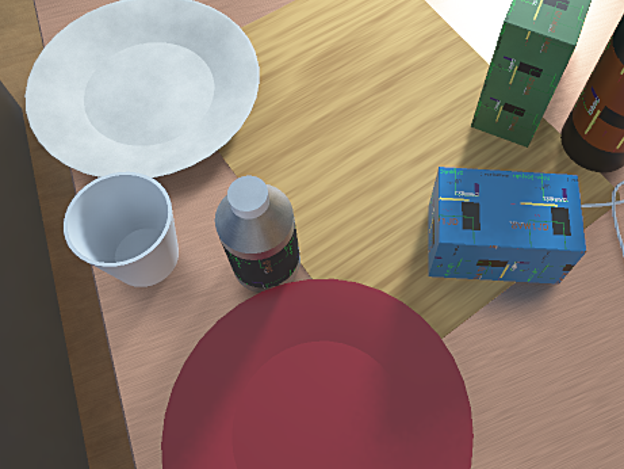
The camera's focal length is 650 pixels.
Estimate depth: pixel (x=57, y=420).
113.0 cm
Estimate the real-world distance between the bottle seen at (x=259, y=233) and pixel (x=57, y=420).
78.3 cm
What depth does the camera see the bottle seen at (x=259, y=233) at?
50.8 cm
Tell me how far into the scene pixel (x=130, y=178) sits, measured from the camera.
56.8 cm
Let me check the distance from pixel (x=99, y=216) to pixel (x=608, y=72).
46.0 cm
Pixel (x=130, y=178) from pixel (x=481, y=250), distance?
30.2 cm
